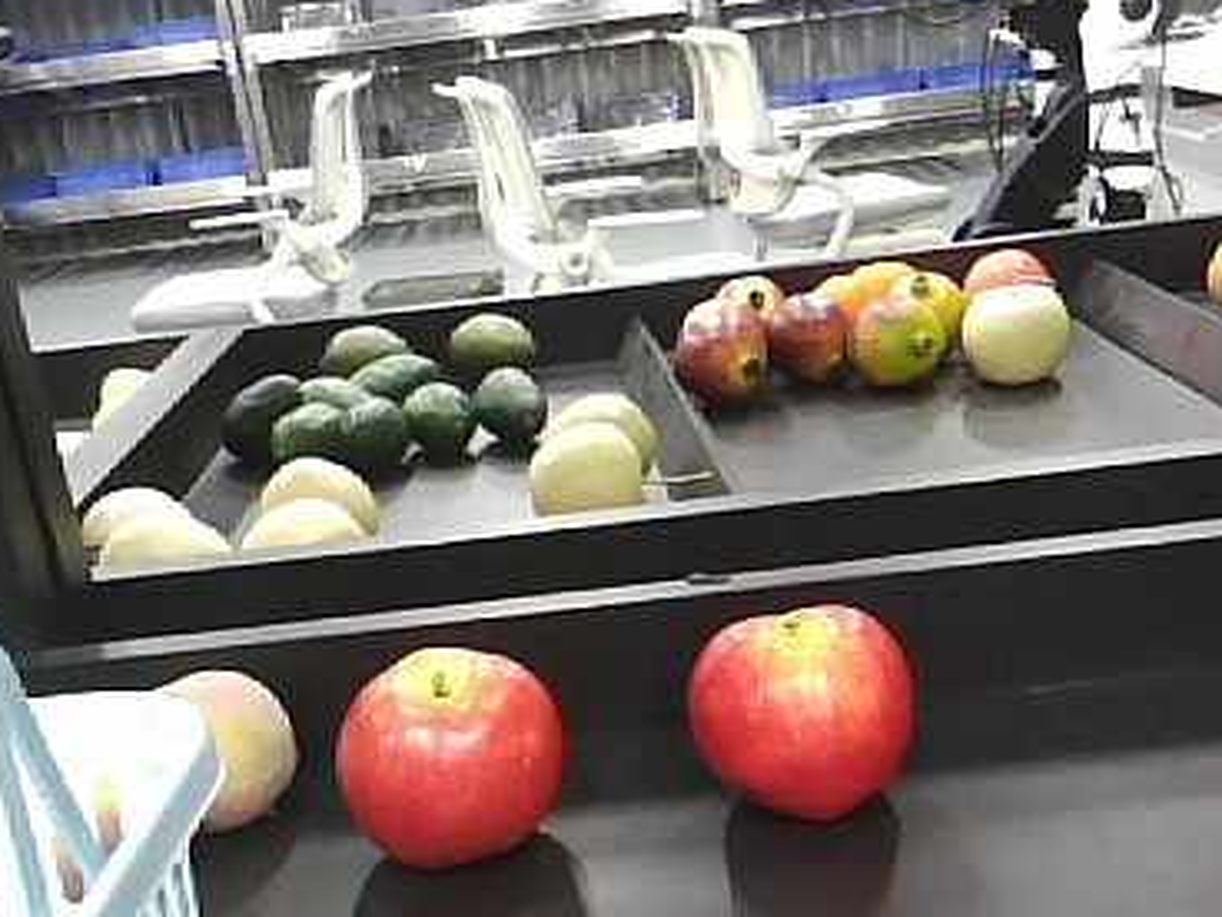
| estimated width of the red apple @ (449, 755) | 0.097 meters |
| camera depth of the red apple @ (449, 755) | 0.682 meters |
